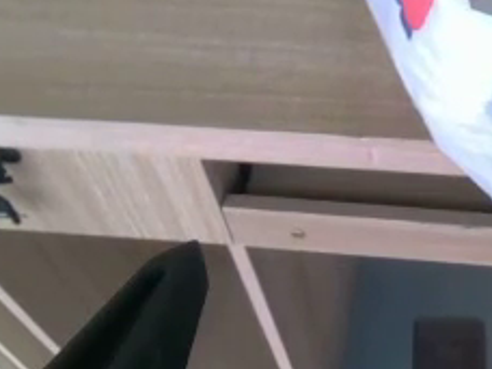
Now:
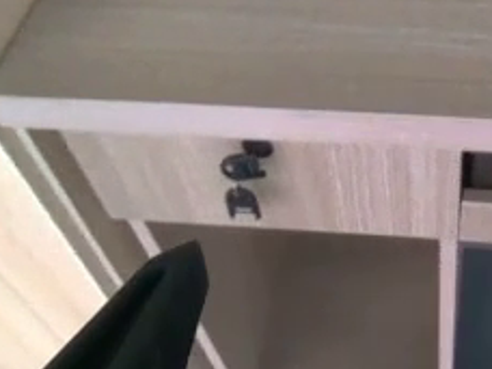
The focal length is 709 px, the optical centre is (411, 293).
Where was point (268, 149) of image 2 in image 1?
[16, 156]
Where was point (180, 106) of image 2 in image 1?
out of view
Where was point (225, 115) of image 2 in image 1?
out of view
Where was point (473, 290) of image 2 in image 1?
[364, 291]
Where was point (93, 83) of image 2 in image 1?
out of view
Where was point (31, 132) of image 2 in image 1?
out of view
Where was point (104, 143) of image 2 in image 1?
out of view
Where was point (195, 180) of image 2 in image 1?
out of view
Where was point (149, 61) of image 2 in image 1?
out of view
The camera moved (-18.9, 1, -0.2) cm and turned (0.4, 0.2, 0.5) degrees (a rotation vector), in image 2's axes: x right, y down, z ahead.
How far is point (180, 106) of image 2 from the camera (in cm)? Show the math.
In image 1: out of view, so can't triangulate
Depth ~ 46.8 cm
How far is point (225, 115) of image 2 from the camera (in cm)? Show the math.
In image 1: out of view, so can't triangulate
Depth ~ 47.2 cm
